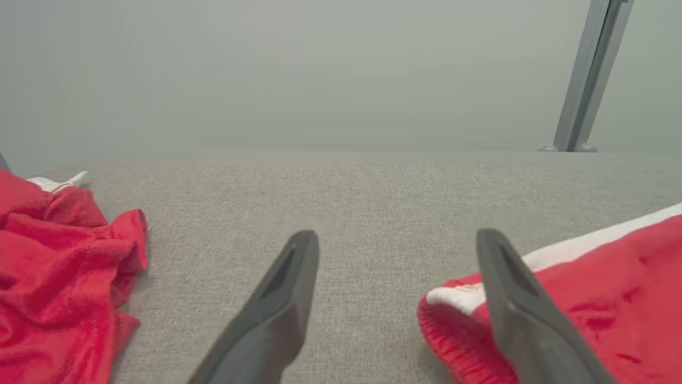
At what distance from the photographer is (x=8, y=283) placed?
0.649ft

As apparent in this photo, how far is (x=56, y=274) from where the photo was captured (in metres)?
0.20

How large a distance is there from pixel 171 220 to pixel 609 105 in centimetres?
67.4

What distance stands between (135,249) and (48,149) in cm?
65.0

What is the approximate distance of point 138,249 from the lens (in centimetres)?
22.7

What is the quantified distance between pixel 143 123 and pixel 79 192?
45.7 centimetres

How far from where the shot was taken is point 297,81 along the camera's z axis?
2.112ft

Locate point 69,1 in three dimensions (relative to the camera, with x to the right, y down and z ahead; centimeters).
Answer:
(-37.0, -26.2, 61.4)

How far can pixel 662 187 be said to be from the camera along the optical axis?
29.0 cm

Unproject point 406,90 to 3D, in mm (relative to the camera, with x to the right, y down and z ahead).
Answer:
(103, -160, 635)

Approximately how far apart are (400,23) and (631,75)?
386mm

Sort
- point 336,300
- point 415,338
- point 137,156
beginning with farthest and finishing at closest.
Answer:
point 137,156, point 336,300, point 415,338

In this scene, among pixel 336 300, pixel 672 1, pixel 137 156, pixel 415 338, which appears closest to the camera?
pixel 415 338

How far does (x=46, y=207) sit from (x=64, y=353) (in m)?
0.10

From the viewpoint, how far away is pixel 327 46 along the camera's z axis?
61.2 centimetres

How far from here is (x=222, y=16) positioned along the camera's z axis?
1.988ft

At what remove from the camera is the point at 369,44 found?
1.981ft

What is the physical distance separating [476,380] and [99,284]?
0.574ft

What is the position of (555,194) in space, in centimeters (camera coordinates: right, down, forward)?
(16.5, 0.1, 28.9)

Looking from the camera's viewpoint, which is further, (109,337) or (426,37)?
(426,37)

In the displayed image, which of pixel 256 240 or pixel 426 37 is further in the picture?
pixel 426 37

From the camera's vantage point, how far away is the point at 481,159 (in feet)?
1.20

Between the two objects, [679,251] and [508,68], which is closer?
[679,251]
